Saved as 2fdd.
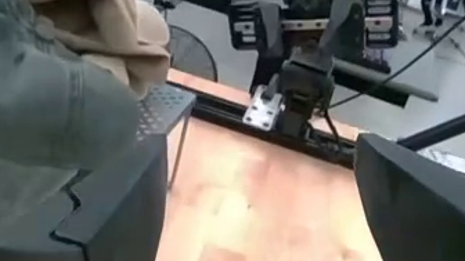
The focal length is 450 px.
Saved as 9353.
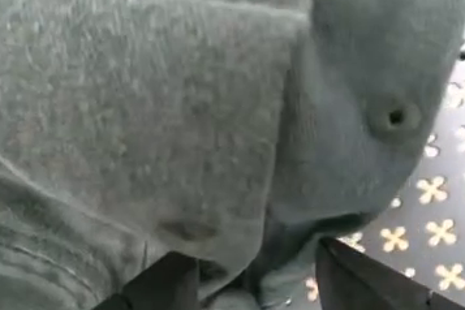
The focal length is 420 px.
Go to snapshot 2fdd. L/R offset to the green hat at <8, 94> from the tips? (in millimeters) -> It's 147 mm to the left.
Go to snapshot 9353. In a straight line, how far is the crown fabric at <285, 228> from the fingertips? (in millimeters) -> 17 mm in a straight line.
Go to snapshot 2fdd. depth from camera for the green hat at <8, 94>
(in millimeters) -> The depth is 290 mm.
